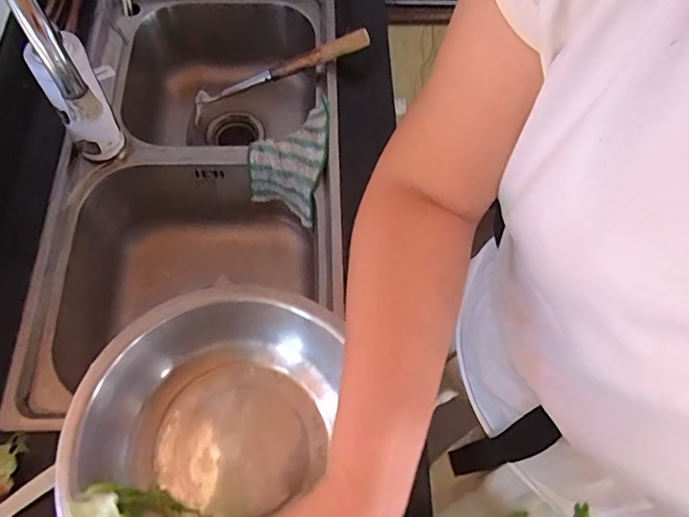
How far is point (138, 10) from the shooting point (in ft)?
2.860

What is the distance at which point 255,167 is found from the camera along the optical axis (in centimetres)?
75.1

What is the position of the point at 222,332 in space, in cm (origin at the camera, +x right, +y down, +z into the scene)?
(-14.0, 8.5, 58.0)

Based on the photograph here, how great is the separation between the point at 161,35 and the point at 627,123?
2.717 ft

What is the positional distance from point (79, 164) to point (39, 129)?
0.125 meters

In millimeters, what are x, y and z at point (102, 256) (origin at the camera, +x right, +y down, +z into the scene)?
(-368, -3, 761)

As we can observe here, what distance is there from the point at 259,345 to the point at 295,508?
1.009 feet

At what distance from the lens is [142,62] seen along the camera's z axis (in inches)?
33.27

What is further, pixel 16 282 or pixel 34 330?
pixel 16 282

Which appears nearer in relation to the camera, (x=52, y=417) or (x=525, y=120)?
(x=525, y=120)

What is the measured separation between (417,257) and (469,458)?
362 millimetres

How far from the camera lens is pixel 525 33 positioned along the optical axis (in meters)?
0.262

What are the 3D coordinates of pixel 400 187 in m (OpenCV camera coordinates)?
(0.038, -0.049, 0.359)

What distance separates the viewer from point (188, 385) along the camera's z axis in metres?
0.572

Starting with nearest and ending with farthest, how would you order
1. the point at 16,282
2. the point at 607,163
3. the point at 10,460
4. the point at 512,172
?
1. the point at 607,163
2. the point at 512,172
3. the point at 10,460
4. the point at 16,282

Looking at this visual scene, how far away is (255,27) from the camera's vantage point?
906 mm

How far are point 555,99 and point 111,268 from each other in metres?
0.692

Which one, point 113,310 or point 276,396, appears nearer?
point 276,396

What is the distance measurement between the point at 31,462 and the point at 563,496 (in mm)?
544

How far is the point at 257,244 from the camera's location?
0.914m

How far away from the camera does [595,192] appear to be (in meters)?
0.253

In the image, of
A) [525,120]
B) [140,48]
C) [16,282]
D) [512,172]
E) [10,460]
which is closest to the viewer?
[525,120]

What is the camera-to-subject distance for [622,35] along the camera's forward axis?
22.7cm
